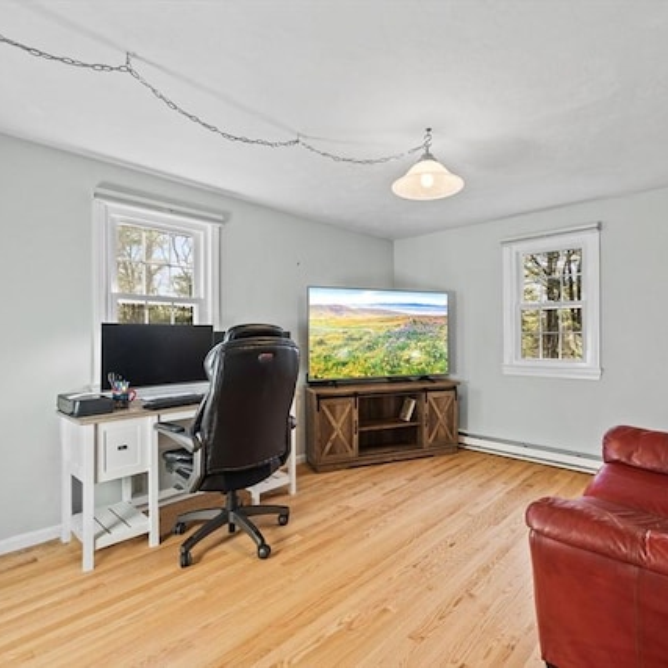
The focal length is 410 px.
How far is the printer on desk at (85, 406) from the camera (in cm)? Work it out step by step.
Edge pixels: (56, 406), (115, 403)
Real span ~ 32.5 cm
Span in the image = sqrt((115 - 56)**2 + (406 - 403)**2) = 59 px
Distance = focal length * real span / span in the image = 410 * 32.5 / 59 = 225.8 cm
